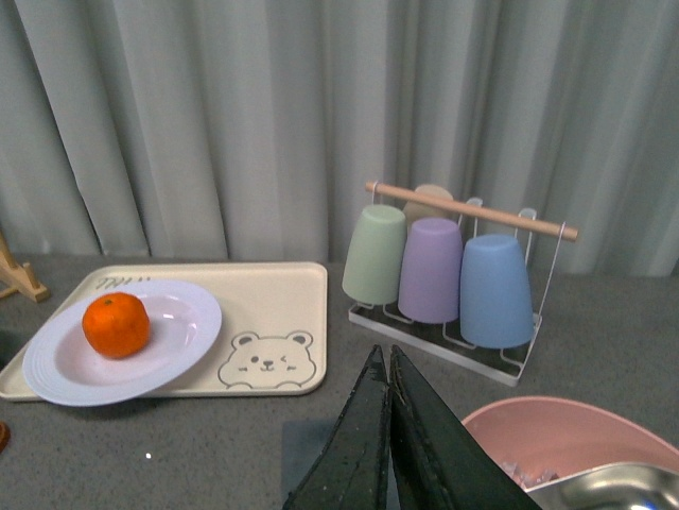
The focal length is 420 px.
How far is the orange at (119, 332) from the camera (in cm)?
49.6
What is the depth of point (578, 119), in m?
0.620
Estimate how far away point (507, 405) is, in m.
0.328
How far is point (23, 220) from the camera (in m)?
0.717
